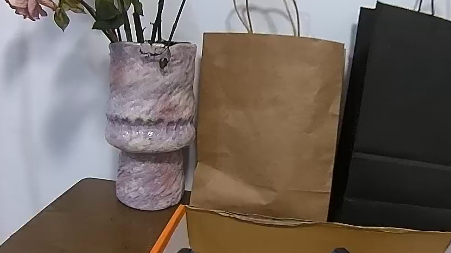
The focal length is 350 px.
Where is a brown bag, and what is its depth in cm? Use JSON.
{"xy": [269, 91], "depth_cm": 46.9}
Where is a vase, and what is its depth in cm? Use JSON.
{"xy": [151, 108], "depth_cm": 42.2}
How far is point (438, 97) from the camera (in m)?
0.41
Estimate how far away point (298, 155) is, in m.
0.48
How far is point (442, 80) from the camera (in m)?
0.40
